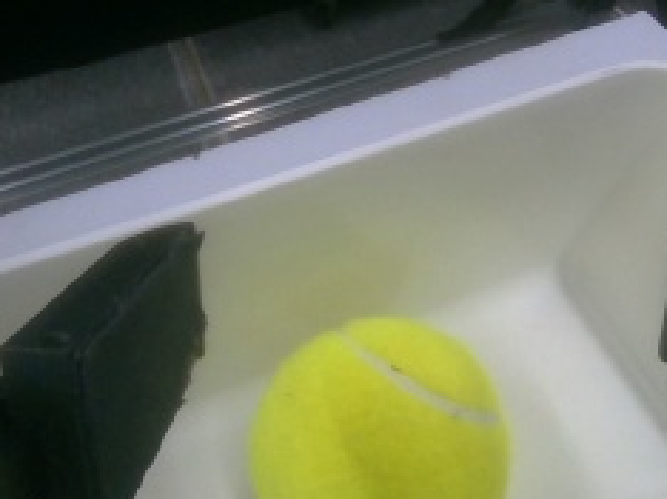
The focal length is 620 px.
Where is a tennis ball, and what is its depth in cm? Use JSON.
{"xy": [380, 437], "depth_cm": 13.8}
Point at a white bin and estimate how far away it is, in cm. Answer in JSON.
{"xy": [514, 143], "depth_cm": 16.7}
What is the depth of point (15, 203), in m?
1.110
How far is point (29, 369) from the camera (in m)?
0.052
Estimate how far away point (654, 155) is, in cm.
18.3
